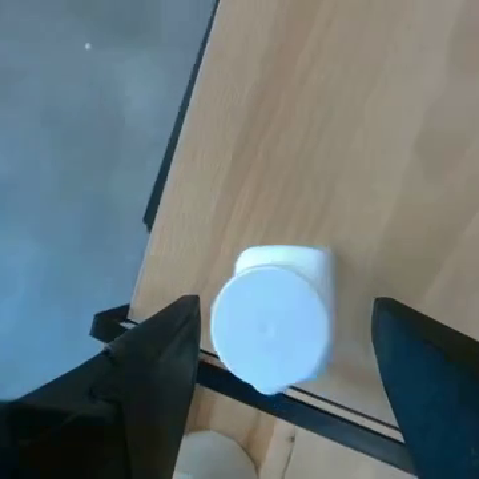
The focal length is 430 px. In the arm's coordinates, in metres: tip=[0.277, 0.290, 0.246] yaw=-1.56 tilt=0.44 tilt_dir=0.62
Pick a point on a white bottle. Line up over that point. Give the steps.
White bottle: pixel (273, 317)
Going straight down, the gripper lands at: (308, 306)
Offset right in the picture ≈ -0.011 m
Offset up in the picture ≈ -0.003 m
Picture right, in the arm's axes = (cos(yaw), sin(yaw)) = (cos(-1.56), sin(-1.56)) = (0.011, -1.000)
Picture up, in the arm's axes = (-sin(yaw), cos(yaw)) = (1.000, 0.011)
Move = offset right × picture right + offset up × picture up = -0.011 × (0.011, -1.000) + (-0.003) × (1.000, 0.011) = (-0.003, 0.011) m
Target = tip + move = (0.277, 0.290) + (-0.003, 0.011) = (0.274, 0.301) m
Length of the move = √((-0.003)² + 0.011²) = 0.011 m
Already lined up (within 0.02 m)? 0.011 < 0.02, so yes
